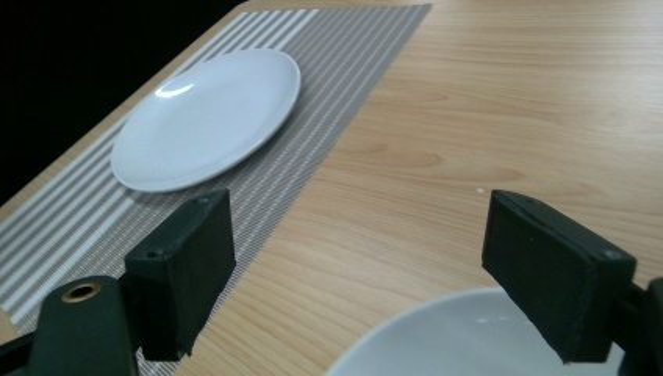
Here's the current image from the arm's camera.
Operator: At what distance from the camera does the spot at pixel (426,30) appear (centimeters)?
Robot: 33.6 centimeters
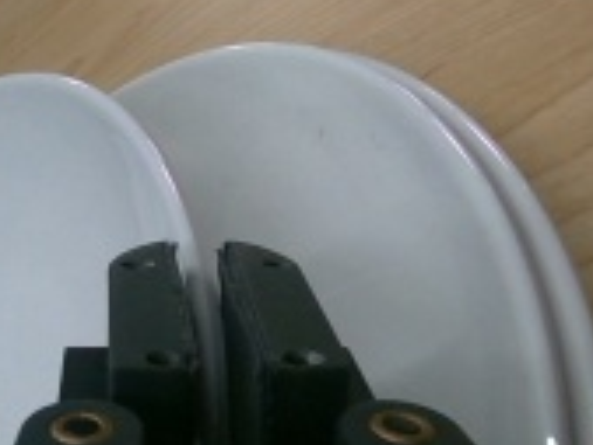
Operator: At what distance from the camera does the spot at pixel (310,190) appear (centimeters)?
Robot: 13.9 centimeters
